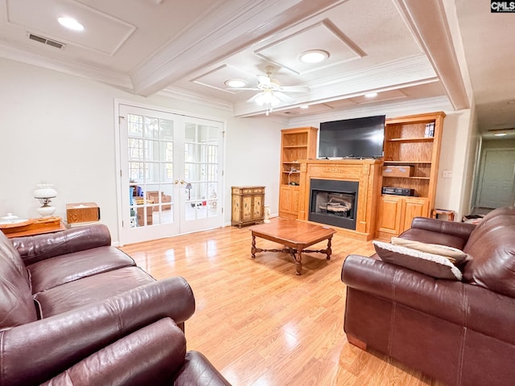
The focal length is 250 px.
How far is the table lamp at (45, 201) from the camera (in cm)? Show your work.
Endpoints: (45, 183), (45, 216)
Physical span ≈ 37.8 cm
Apparent span = 216 - 183 = 33 px
Distance from the camera = focal length * physical span / apparent span = 250 * 37.8 / 33 = 286.4 cm
